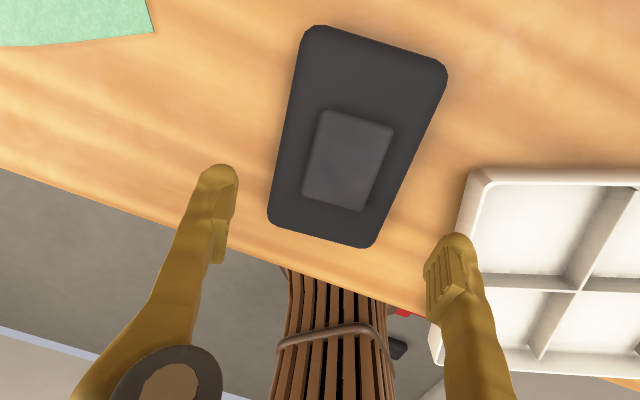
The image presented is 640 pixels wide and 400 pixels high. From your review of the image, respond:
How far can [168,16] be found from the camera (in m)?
0.17

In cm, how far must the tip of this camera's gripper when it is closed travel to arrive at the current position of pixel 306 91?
7.9

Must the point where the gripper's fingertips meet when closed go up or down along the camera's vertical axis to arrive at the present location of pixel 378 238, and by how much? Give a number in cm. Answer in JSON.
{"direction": "down", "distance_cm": 2.3}

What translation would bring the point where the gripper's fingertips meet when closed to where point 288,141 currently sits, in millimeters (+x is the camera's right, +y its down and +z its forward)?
(-29, -49, 37)

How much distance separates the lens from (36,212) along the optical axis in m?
1.19

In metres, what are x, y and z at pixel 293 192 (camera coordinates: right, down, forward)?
(-0.019, -0.005, 0.187)

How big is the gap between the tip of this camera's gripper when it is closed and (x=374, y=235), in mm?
75

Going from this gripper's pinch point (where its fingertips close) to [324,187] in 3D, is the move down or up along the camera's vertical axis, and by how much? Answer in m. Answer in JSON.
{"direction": "up", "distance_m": 0.019}

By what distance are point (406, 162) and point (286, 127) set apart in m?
0.08

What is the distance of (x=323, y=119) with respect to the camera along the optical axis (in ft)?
0.51

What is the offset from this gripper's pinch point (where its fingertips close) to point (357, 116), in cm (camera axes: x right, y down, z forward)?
(1.4, -6.1, 2.5)

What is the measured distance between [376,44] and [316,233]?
12.9 cm

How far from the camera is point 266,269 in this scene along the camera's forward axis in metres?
1.23

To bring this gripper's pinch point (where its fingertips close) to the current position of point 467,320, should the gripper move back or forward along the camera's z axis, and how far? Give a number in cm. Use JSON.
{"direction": "back", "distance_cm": 4.6}

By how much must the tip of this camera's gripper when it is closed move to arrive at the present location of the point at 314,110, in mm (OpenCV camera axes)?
(-12, -65, 25)

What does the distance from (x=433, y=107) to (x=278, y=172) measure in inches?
4.16

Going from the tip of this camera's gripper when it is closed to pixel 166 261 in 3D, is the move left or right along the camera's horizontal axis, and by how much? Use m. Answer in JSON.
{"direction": "left", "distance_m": 0.051}

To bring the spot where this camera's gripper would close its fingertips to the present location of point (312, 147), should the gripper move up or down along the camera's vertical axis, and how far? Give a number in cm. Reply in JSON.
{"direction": "up", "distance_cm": 4.3}

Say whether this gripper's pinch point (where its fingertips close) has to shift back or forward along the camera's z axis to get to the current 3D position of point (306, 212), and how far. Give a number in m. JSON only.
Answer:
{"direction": "forward", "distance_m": 0.059}

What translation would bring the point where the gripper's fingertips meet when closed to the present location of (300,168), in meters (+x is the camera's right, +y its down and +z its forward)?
(-0.021, -0.032, 0.043)
